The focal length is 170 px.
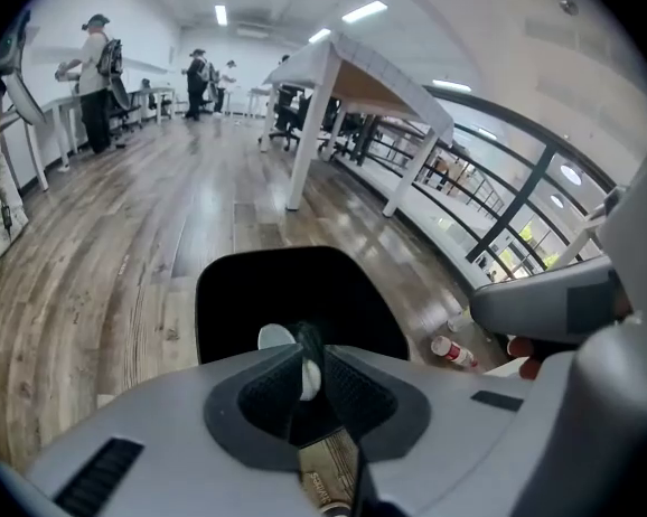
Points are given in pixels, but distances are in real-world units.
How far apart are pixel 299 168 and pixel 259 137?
1.93m

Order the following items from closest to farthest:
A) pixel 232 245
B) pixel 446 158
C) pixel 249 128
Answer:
pixel 232 245 → pixel 249 128 → pixel 446 158

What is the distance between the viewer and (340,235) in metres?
0.79

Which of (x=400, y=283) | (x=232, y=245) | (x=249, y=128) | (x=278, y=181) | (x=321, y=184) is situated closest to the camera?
(x=232, y=245)

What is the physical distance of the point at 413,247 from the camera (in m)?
0.96

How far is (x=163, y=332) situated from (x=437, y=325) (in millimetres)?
890

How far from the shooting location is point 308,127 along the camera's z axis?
0.55 meters

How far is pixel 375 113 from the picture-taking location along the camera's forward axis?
1096 millimetres

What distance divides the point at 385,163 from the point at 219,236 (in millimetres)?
1491

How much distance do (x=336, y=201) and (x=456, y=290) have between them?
877 millimetres

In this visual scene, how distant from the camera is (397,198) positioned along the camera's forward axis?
3.470 feet

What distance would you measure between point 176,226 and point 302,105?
1723mm

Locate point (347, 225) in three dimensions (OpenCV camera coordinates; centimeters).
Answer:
(12.7, -17.4, 87.7)

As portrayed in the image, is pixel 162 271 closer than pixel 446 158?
Yes

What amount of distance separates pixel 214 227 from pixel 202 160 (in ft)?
2.88

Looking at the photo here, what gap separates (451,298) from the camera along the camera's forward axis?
73.4 cm

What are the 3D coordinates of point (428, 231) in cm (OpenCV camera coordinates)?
(68.6, -18.2, 101.5)

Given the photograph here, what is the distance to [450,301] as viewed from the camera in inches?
28.11

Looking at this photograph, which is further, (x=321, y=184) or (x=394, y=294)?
(x=321, y=184)

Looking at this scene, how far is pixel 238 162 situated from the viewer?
1.09m

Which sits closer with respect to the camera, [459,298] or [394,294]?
[394,294]

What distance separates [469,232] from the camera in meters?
0.87

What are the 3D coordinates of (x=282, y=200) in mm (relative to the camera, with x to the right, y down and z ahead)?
(-214, -307, 854)
